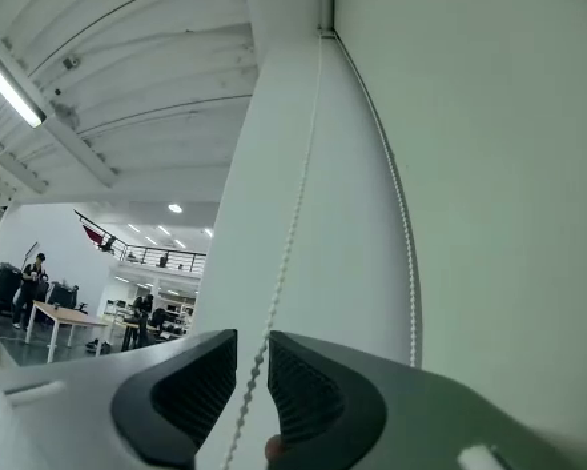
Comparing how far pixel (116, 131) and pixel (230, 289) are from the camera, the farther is pixel (116, 131).
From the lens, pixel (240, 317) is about 173 mm away.
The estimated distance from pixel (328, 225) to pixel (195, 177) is 1707 mm.
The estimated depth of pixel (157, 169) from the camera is 1573 mm.
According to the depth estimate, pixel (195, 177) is 1584 mm from the camera.
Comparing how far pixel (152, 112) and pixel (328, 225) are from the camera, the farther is pixel (152, 112).
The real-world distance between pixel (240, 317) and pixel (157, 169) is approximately 1978 mm.
